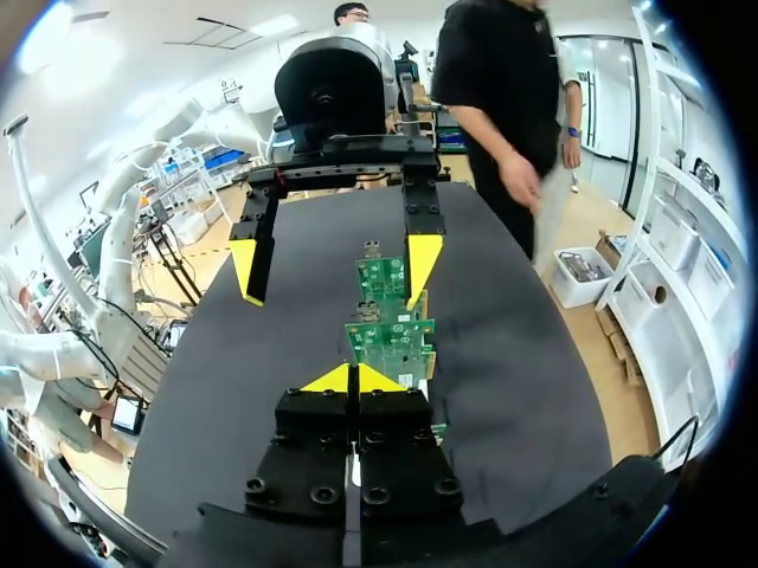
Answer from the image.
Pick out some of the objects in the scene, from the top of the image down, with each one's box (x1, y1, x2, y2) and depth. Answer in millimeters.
1. cardboard box: [412, 83, 429, 104], 2619 mm
2. white plastic bin: [171, 212, 208, 246], 2400 mm
3. green circuit board: [346, 243, 436, 388], 186 mm

